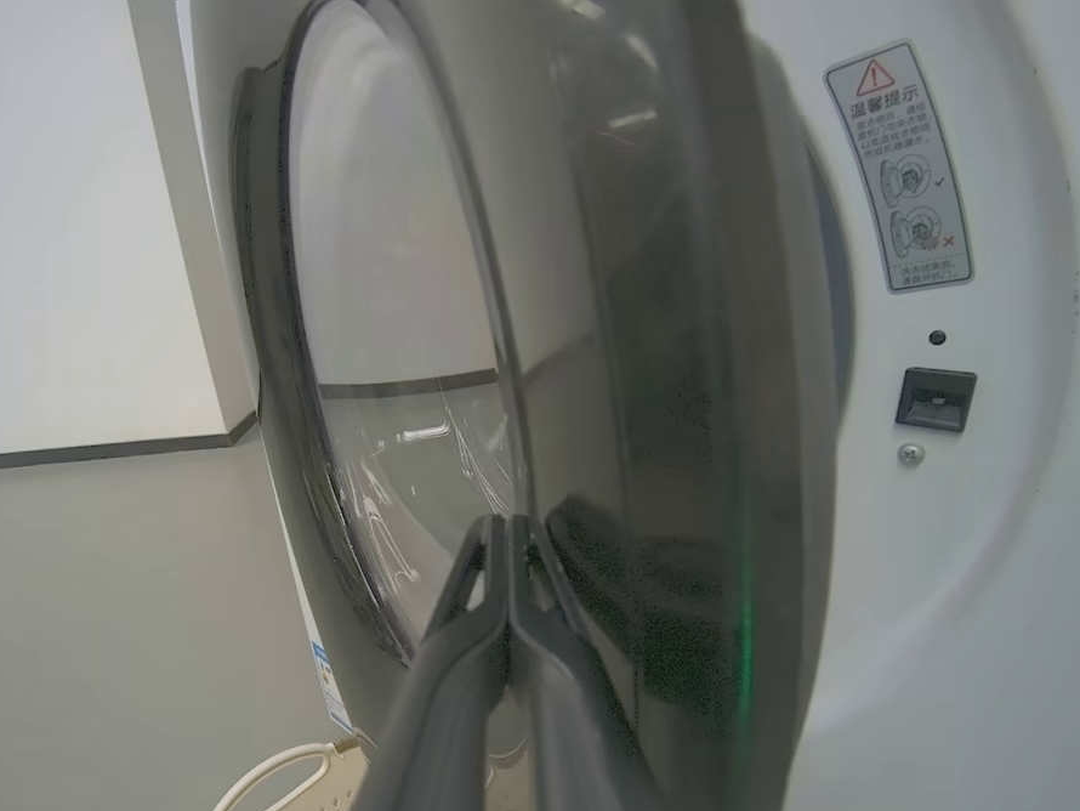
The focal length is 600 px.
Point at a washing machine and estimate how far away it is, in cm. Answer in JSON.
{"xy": [1023, 583], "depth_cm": 17.9}
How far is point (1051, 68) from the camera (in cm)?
14.2
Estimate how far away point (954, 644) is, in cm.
19.9
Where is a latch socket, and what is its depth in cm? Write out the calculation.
Pixel: (937, 401)
Endpoints: (931, 429), (940, 370)
Apparent size = sqrt((940 - 931)^2 + (429 - 370)^2) = 60 px
Actual size ≈ 1.9 cm
Distance = focal length * actual size / apparent size = 600 * 1.9 / 60 = 19.0 cm
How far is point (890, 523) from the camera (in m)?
0.213
